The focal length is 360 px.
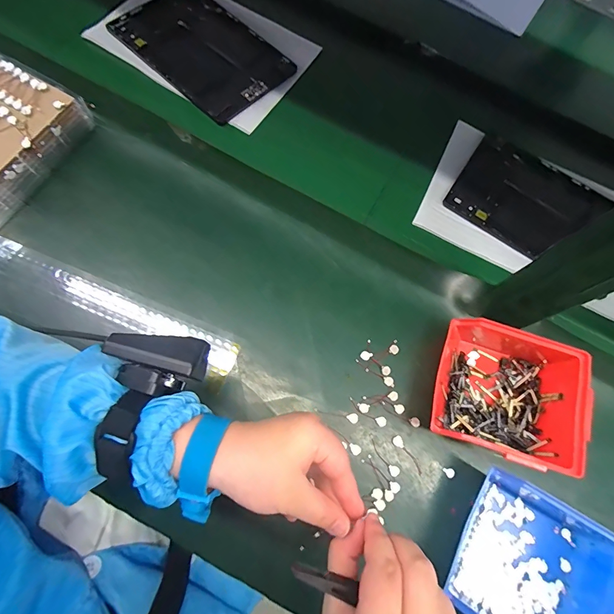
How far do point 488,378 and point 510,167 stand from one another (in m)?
0.305

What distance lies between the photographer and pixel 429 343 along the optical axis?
40.6cm

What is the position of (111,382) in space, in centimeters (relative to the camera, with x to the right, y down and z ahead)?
(-13.4, 5.2, 24.6)

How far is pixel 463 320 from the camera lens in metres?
0.369

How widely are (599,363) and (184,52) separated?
693 mm

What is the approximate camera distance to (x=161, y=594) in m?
0.380

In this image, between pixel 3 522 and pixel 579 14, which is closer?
pixel 3 522

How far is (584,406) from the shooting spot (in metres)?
0.341

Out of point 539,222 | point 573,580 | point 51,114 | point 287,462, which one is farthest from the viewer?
point 539,222

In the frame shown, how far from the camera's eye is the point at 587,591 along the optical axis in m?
0.329

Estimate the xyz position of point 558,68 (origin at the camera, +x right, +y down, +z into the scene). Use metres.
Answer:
(0.507, -0.481, 0.721)

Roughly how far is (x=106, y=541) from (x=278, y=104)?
567 millimetres

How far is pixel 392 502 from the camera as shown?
357 millimetres

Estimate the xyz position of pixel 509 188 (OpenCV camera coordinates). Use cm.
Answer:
(27.8, -16.3, 49.1)

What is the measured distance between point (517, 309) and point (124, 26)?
646 mm

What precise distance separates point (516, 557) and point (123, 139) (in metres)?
0.647

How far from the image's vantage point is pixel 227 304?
0.443 meters

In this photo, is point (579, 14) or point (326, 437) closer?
point (326, 437)

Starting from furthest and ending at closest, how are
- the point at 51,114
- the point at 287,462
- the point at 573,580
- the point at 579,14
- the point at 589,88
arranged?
1. the point at 589,88
2. the point at 579,14
3. the point at 51,114
4. the point at 573,580
5. the point at 287,462

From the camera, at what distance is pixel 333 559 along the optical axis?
23.6 cm

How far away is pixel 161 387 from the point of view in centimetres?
25.0

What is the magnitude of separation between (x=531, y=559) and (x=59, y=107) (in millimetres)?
698

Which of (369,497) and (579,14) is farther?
(579,14)
